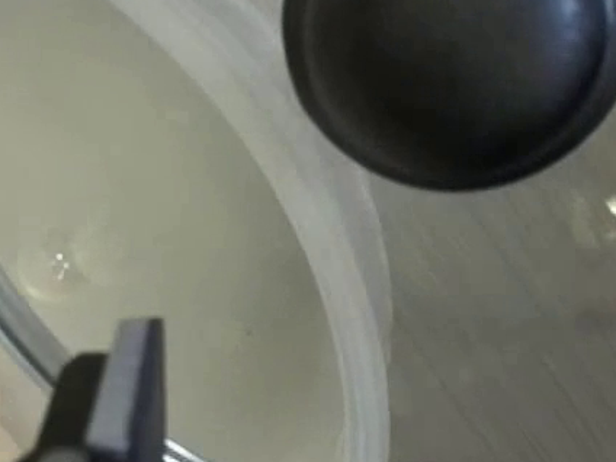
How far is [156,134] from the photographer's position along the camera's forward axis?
0.30 meters

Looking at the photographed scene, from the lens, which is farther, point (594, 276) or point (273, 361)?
point (273, 361)

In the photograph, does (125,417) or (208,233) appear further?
(208,233)

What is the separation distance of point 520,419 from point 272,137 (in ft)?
0.38

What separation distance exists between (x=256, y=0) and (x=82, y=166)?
0.07 m

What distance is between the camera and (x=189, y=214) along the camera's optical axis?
1.011ft

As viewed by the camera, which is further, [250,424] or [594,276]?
[250,424]

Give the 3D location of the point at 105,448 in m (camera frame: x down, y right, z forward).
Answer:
(0.025, -0.023, 0.119)

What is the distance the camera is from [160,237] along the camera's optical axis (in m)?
0.31

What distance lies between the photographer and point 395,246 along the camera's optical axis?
11.69 inches

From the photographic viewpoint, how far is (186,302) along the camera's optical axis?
31.8 cm

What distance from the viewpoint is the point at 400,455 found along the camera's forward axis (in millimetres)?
330

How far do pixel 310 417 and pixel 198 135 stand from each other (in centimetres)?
8.9

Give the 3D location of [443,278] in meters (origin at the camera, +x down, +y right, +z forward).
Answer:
(0.013, 0.037, 0.295)

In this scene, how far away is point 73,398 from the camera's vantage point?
133 mm

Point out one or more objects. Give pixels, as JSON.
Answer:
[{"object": "clear plastic bowl", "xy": [192, 134]}, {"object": "lid", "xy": [468, 18]}]

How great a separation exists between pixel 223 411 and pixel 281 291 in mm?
46

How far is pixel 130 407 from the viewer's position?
128 millimetres
